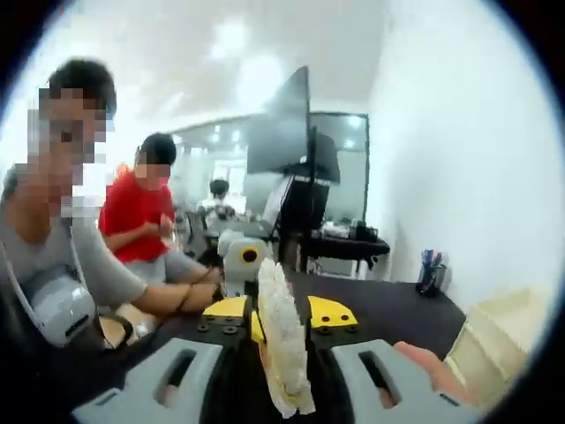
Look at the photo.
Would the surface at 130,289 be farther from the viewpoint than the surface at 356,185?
No.
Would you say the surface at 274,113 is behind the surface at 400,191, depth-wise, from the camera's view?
No.
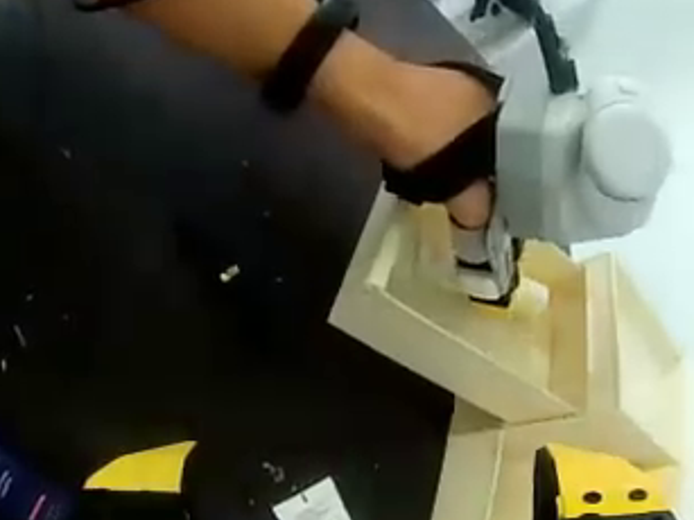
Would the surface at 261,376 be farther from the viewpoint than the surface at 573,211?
Yes.
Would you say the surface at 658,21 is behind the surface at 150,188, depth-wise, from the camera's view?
Yes.
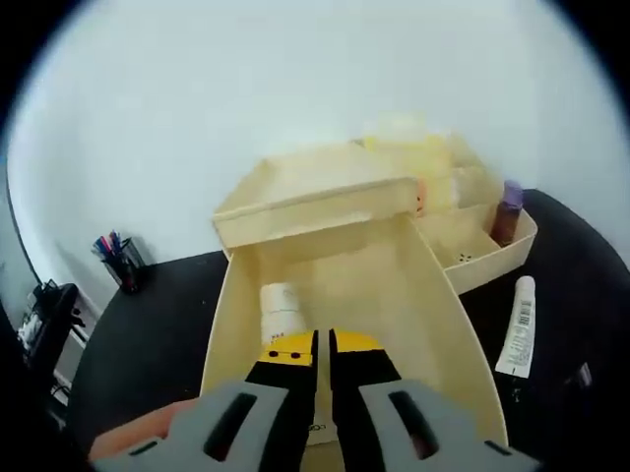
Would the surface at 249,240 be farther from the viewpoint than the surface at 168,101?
No.
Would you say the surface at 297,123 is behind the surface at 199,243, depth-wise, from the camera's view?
No.
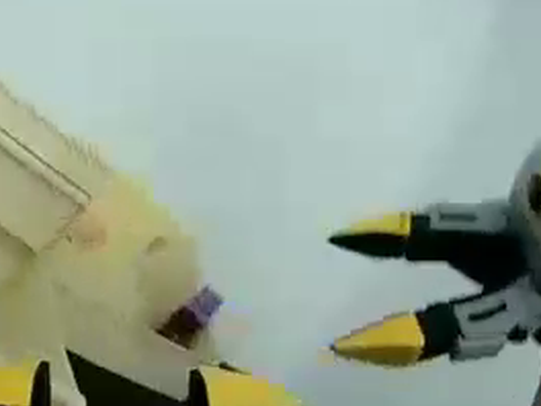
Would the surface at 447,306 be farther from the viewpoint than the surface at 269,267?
No.
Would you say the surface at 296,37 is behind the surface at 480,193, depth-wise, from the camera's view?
No.
